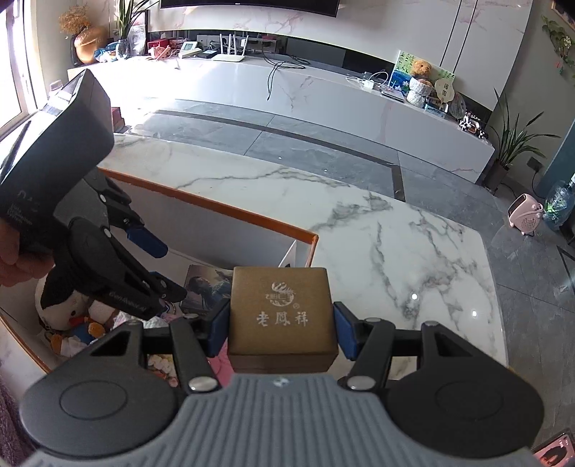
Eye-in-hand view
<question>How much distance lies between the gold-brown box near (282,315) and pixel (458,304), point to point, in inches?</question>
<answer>The distance separating the gold-brown box near (282,315) and pixel (458,304) is roughly 14.8 inches.</answer>
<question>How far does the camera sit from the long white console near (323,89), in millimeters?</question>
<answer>The long white console near (323,89) has a depth from the camera of 1381 millimeters.</answer>
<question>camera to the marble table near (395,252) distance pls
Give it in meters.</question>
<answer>From the viewpoint of this photo, the marble table near (395,252) is 0.404 meters away.</answer>
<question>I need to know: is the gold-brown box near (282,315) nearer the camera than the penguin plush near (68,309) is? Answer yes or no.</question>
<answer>yes</answer>
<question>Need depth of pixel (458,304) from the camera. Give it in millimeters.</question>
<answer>The depth of pixel (458,304) is 351 millimeters.</answer>
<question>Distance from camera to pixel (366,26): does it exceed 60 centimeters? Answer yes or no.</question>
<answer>yes</answer>
